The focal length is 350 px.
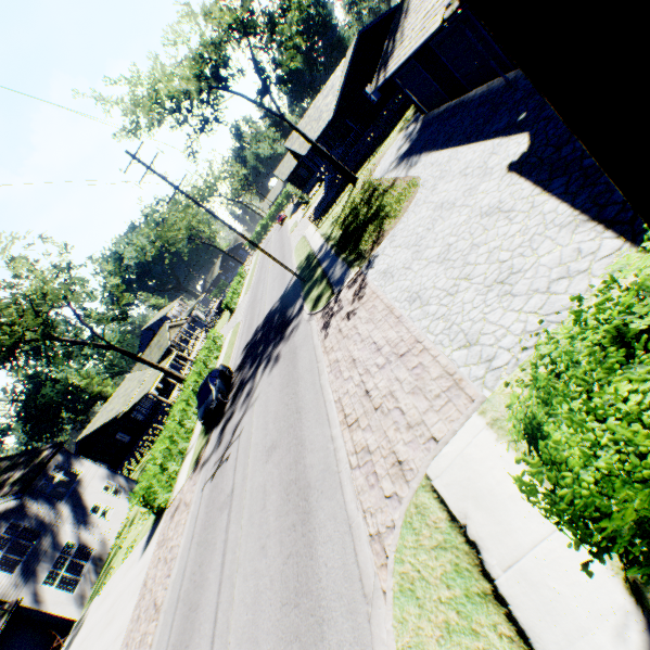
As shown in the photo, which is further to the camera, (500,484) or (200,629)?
(200,629)

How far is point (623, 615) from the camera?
3.30 metres

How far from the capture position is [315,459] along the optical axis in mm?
9404

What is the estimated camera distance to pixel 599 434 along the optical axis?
2.44m

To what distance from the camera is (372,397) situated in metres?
8.75

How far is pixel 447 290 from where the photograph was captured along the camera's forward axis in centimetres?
883

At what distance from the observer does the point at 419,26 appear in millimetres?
14717

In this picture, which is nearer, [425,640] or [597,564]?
[597,564]

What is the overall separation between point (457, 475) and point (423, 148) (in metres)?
17.2

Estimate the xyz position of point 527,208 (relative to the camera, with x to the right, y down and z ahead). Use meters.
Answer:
(4.74, -2.71, 8.01)

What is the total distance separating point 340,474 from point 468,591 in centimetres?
392

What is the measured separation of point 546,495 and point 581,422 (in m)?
0.58

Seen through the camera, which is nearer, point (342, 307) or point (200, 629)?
point (200, 629)

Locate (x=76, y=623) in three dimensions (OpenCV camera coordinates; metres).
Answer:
(-14.38, 17.27, 20.65)

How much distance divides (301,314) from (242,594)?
1268cm

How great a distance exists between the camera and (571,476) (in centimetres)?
243

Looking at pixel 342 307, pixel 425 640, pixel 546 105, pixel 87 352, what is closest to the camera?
pixel 425 640

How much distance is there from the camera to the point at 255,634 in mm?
7486

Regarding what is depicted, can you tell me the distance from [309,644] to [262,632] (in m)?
1.76

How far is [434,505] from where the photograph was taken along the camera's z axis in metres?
5.58

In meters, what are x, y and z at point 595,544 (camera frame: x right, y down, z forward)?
(1.95, 1.58, 2.52)

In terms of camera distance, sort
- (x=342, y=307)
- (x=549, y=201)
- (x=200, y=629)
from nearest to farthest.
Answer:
(x=549, y=201) < (x=200, y=629) < (x=342, y=307)

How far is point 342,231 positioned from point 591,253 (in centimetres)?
1688
